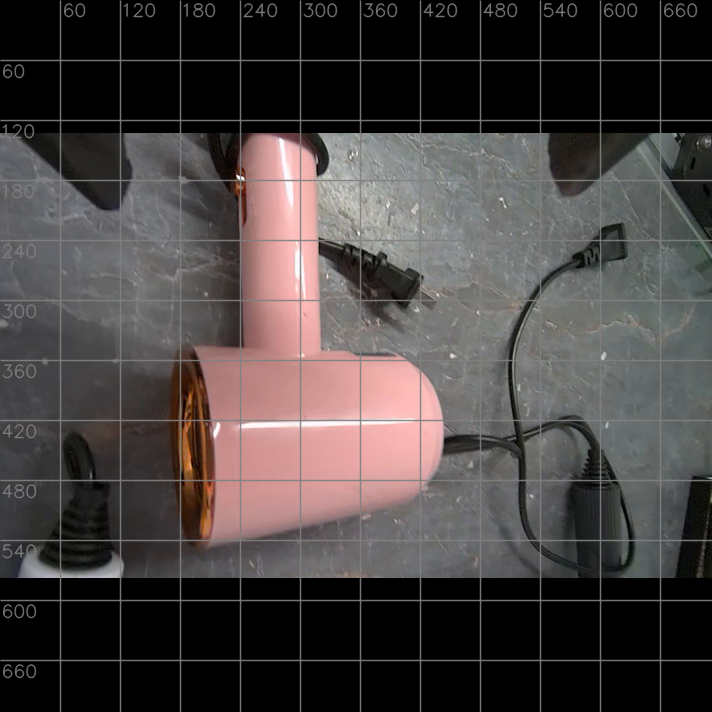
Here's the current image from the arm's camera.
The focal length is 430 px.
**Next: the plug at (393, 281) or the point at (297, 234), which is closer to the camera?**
the point at (297, 234)

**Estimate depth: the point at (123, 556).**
around 18.9 cm

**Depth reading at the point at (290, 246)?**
around 17.9 cm

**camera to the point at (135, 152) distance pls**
around 19.1 cm

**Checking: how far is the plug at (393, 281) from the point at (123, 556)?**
around 18.6 cm

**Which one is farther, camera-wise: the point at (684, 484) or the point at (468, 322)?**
the point at (684, 484)

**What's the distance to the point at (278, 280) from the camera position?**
around 17.7 cm

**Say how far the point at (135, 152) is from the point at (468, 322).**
around 20.8 cm

